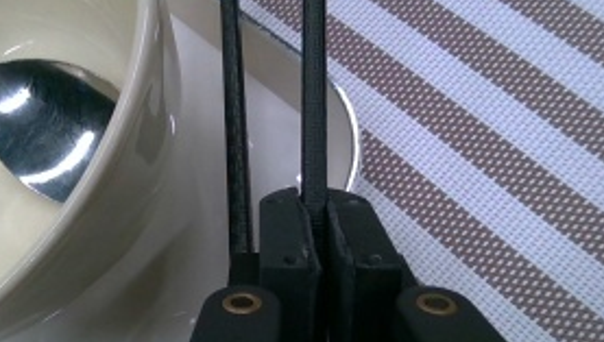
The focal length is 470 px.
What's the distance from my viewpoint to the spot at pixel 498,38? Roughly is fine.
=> About 15 cm.
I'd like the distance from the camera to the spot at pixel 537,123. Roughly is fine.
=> About 14 cm.
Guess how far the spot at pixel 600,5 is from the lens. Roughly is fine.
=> About 14 cm.
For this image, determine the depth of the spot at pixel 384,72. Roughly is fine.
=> About 15 cm.
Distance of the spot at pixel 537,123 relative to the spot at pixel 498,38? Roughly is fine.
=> About 3 cm.
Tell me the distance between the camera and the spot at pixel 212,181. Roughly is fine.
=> About 14 cm.
